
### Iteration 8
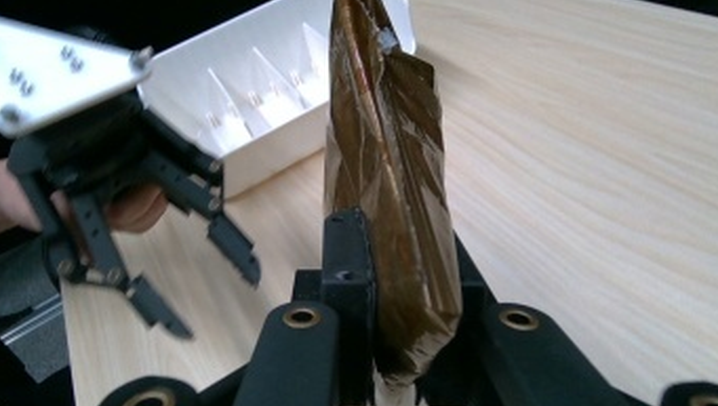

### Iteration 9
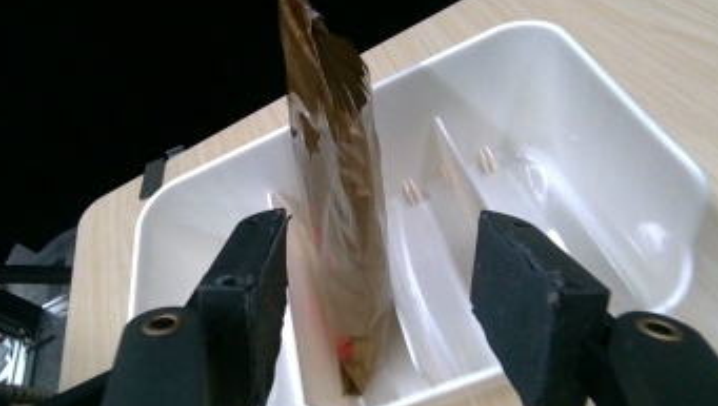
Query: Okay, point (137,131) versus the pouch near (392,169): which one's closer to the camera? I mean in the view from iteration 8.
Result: The closer one is the pouch near (392,169).
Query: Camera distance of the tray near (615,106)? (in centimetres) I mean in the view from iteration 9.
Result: Roughly 19.1 cm from the viewpoint.

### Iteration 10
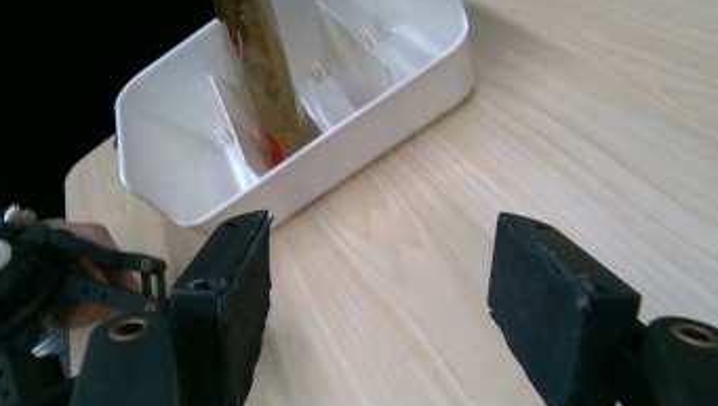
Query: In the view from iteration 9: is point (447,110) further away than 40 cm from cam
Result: no

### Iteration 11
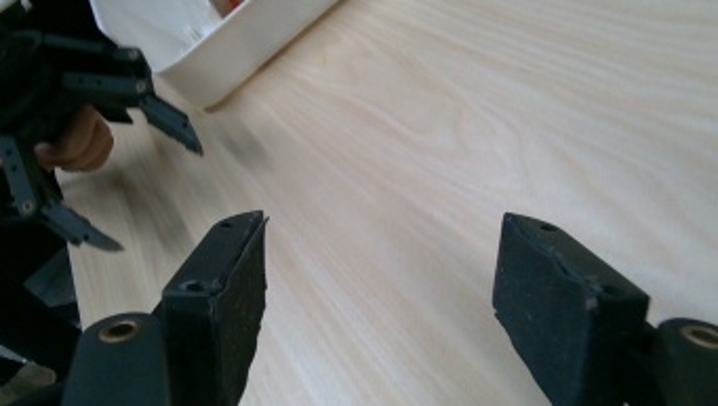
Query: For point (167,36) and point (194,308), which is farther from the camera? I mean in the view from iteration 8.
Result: Point (167,36), it's more distant.
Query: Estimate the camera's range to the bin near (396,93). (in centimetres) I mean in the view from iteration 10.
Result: Close to 27.9 cm.
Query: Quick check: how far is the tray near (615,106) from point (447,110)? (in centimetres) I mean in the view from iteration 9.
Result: Around 8.9 cm, point to point.
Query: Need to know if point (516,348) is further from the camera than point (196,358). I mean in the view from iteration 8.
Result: no
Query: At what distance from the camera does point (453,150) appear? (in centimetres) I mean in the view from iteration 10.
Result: It's 30.1 cm away.
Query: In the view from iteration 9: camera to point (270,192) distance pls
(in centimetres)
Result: It's 27.1 cm away.
